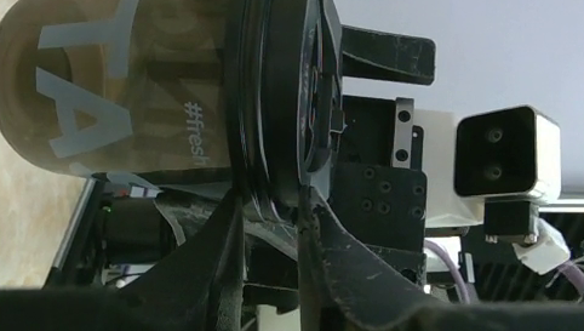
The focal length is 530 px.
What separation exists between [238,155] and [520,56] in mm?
694

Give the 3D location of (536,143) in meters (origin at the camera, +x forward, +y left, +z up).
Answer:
(0.239, -0.110, 0.010)

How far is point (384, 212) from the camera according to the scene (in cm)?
24.0

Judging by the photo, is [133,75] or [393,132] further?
[393,132]

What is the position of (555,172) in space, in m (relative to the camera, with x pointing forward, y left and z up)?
(0.251, -0.124, -0.003)

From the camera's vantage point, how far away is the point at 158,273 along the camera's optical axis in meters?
0.09

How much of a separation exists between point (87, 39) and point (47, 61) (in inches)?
0.64

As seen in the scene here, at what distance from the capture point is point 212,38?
13.7cm

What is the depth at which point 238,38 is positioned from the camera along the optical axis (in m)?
0.13

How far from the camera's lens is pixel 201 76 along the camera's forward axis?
13.8cm

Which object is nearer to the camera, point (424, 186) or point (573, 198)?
point (424, 186)

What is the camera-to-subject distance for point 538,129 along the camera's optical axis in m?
0.24

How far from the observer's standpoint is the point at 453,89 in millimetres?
764

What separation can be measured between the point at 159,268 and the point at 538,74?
774 mm

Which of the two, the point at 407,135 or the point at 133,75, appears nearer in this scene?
the point at 133,75

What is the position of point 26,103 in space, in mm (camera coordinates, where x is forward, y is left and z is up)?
(161, 85, 20)

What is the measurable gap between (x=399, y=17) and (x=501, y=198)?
19.00 inches

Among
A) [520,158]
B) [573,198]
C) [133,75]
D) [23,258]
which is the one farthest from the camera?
[573,198]

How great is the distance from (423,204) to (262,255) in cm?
7.6

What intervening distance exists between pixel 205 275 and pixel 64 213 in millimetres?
365

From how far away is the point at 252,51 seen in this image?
13.1 cm

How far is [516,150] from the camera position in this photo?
0.803ft

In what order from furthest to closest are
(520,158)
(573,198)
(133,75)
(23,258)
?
(573,198), (23,258), (520,158), (133,75)
